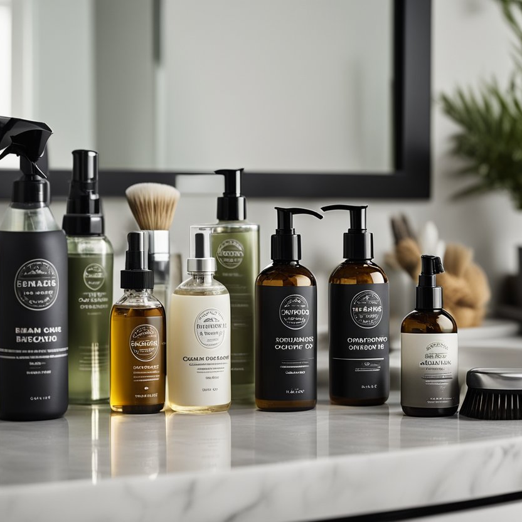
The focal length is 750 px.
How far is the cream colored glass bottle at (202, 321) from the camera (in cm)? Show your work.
Opposite edges: (198, 230), (198, 412)
Real span parallel to the image plane ≈ 16.0 cm
Span in pixels = 412 - 230 = 182 px
Distance from the camera = focal length × real span / span in pixels = 750 × 16.0 / 182 = 65.9 cm
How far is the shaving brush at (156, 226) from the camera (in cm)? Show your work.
Opposite edges: (131, 185), (167, 309)
Real span parallel to the image plane ≈ 12.6 cm
Span in pixels = √((167 - 131)² + (309 - 185)²) = 129 px
Distance from the camera = focal length × real span / span in pixels = 750 × 12.6 / 129 = 73.3 cm
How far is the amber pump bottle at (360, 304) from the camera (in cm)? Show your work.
Opposite edges: (353, 205), (361, 405)
Real span parallel to the image plane ≈ 18.4 cm
Span in pixels = √((361 - 353)² + (405 - 205)²) = 200 px
Distance from the camera = focal length × real span / span in pixels = 750 × 18.4 / 200 = 69.0 cm
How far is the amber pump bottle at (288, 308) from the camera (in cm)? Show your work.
Opposite edges: (290, 208), (283, 411)
Real span parallel to the image plane ≈ 18.2 cm
Span in pixels = √((290 - 283)² + (411 - 208)²) = 203 px
Distance from the camera = focal length × real span / span in pixels = 750 × 18.2 / 203 = 67.2 cm
